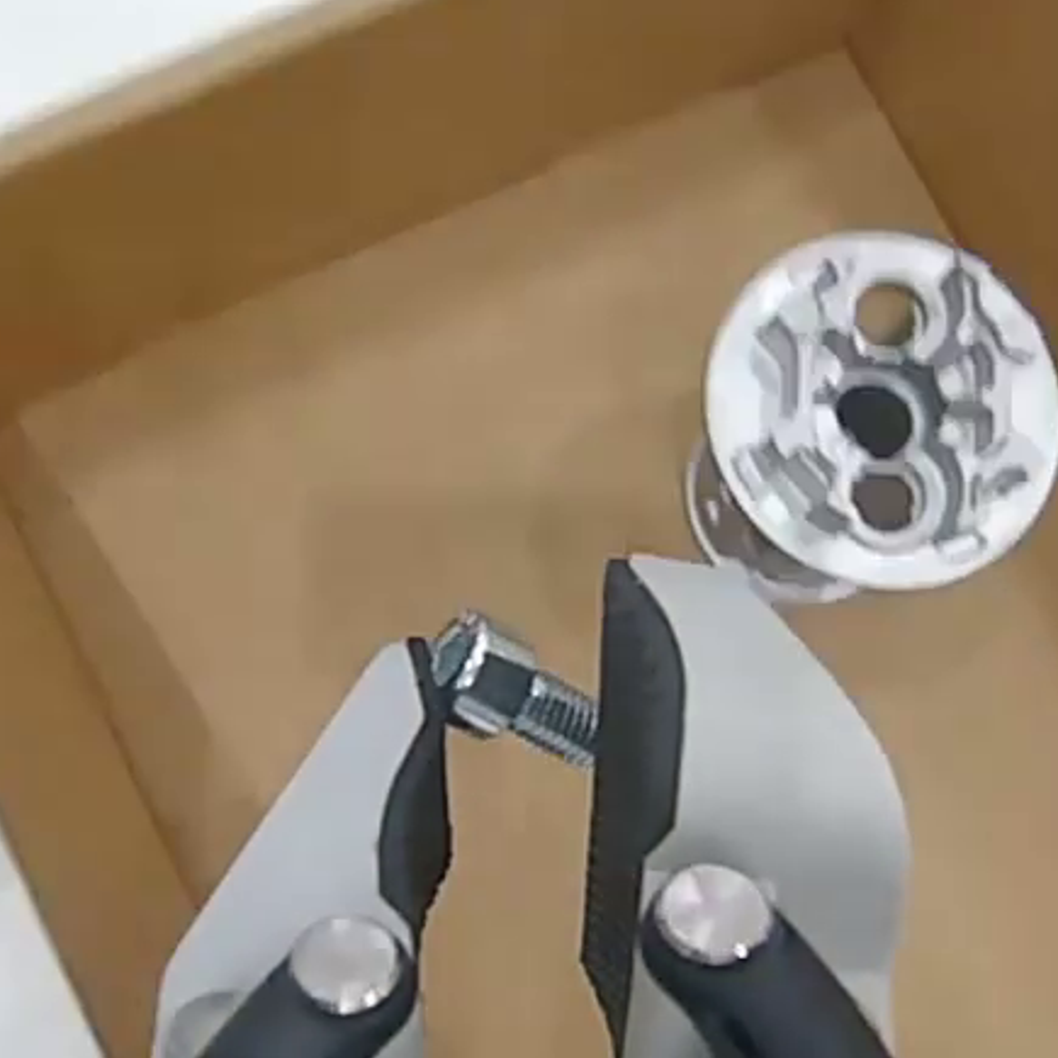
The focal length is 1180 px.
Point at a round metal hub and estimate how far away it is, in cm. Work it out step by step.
Pixel: (879, 397)
Opposite edges: (851, 235), (891, 590)
Apparent span = √((891 - 851)² + (590 - 235)²) = 357 px
True span ≈ 5.7 cm
Depth = focal length · true span / apparent span = 1180 · 5.7 / 357 = 18.8 cm
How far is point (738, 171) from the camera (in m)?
0.24
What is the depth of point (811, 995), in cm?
8.3
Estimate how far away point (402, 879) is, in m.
0.10
